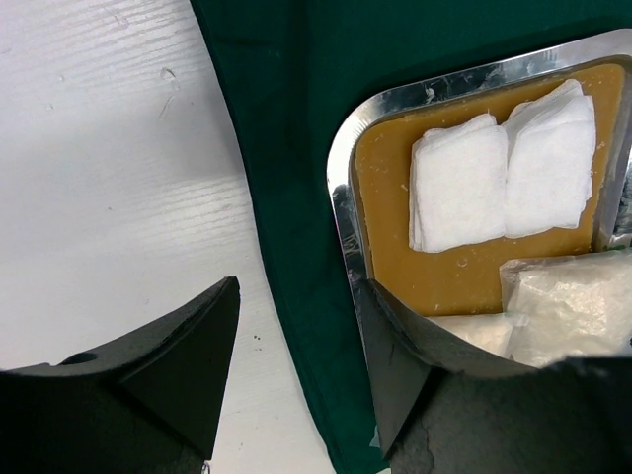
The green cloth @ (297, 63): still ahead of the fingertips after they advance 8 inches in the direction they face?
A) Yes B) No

B

